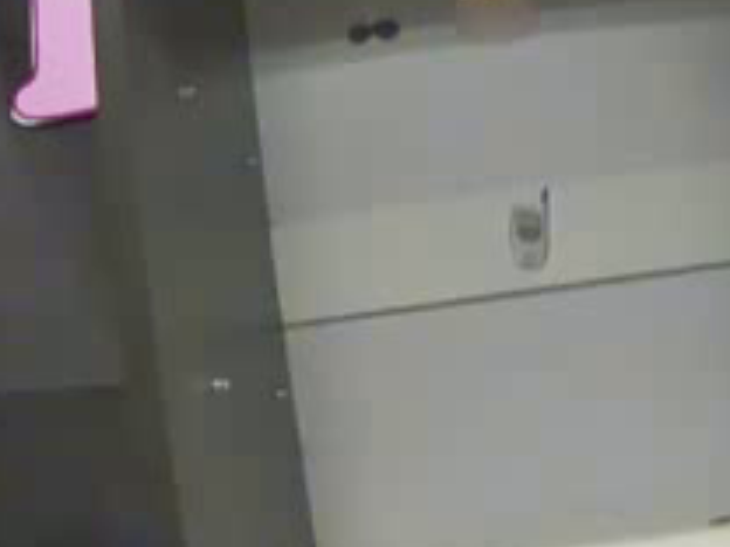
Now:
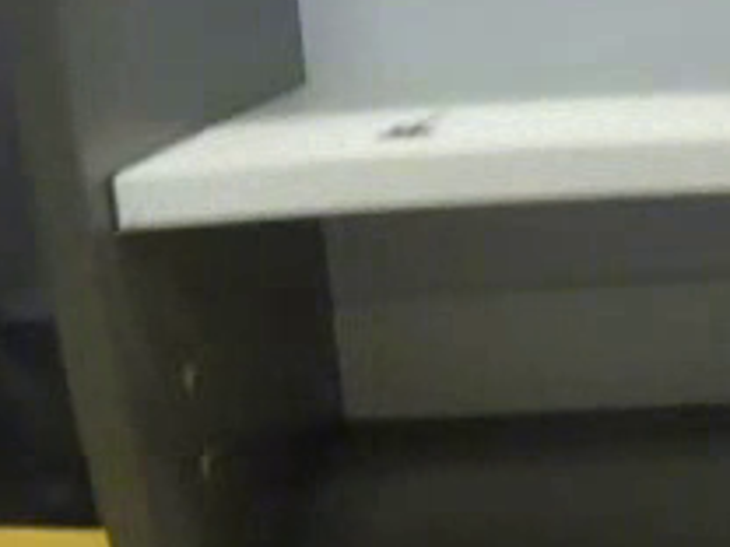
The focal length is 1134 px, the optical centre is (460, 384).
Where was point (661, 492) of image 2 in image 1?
out of view
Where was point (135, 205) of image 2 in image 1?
out of view
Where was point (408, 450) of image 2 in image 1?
out of view
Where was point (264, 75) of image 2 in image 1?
out of view
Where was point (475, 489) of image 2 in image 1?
out of view
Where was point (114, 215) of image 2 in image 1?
out of view
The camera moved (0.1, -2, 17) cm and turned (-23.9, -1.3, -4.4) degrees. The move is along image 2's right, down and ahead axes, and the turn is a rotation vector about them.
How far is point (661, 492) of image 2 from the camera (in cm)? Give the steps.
Match in image 1: out of view, so can't triangulate
Depth: about 47.5 cm
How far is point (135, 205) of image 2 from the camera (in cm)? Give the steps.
Match in image 1: out of view, so can't triangulate
Depth: about 28.5 cm
